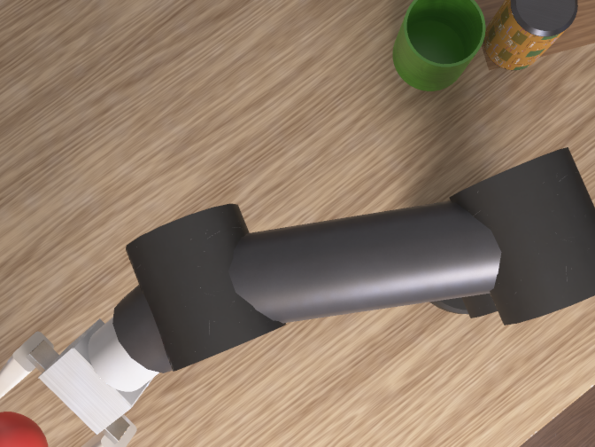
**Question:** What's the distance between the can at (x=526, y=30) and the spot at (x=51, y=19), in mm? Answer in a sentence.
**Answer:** I get 507 mm.

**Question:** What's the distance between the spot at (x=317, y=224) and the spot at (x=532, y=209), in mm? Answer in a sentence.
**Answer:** I get 155 mm.

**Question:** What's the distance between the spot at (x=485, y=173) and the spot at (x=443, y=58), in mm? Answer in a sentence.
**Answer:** I get 135 mm.

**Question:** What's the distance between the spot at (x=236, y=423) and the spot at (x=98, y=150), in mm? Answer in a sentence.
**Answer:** I get 327 mm.

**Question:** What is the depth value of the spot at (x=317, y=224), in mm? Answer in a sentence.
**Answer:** It's roughly 612 mm from the lens.

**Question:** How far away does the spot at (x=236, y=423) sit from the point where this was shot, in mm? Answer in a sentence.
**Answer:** Its depth is about 871 mm.

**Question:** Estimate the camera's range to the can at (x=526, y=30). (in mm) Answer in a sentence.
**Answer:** It's 796 mm away.

